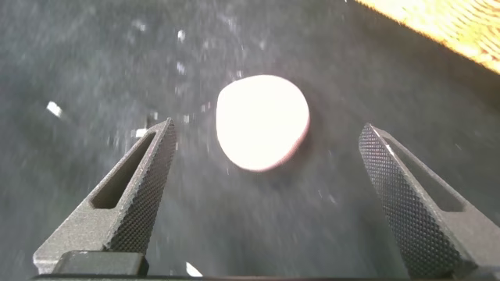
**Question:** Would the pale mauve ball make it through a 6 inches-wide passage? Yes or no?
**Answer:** yes

